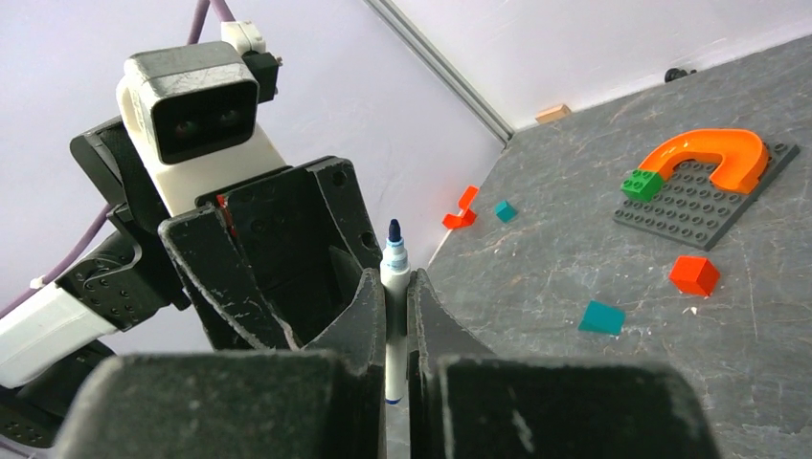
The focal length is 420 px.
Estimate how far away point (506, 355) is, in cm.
51.0
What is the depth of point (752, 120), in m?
0.447
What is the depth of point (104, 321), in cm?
29.4
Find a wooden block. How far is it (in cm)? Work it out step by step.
Location: (553, 114)
Edges: (536, 119), (568, 109)
Apparent span = √((568 − 536)² + (119 − 109)²) = 34 px
Physical span ≈ 6.8 cm
Distance = focal length × physical span / apparent span = 420 × 6.8 / 34 = 84.0 cm
